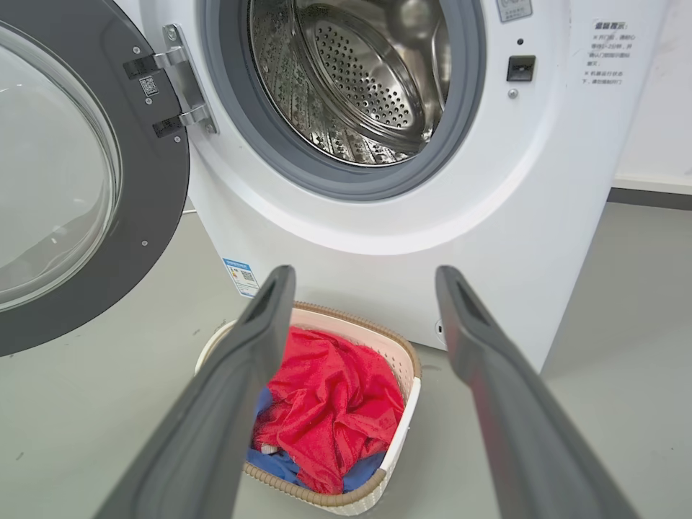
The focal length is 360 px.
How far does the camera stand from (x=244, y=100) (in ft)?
1.582

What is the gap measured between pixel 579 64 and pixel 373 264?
346 mm

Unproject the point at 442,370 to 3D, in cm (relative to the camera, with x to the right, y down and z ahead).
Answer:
(16.9, 19.5, 62.3)

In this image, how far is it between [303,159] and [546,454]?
505 millimetres

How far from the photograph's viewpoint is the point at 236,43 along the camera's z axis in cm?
45.1

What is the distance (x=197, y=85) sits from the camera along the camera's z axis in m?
0.480

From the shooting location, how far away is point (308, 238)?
1.852ft

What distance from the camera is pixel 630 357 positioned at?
583 millimetres

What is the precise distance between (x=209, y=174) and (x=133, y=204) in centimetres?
13.3

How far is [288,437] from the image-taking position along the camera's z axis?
480mm

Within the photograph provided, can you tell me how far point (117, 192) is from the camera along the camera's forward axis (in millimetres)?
446

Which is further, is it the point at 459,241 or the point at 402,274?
the point at 402,274

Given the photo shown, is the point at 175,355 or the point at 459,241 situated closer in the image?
the point at 459,241

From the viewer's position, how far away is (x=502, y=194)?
38.5 centimetres

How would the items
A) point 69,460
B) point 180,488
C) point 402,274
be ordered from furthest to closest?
1. point 69,460
2. point 402,274
3. point 180,488

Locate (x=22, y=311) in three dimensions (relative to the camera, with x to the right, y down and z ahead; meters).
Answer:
(-0.392, 0.062, 0.429)

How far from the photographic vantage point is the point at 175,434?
0.062 meters

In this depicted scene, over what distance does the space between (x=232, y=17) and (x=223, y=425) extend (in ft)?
1.635

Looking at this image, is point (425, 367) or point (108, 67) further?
point (425, 367)

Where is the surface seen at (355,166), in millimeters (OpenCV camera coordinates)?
(12, -136, 513)

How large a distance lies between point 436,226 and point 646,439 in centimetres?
44.7

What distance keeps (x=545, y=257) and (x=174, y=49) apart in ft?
1.714

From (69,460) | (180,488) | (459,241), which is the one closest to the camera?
(180,488)
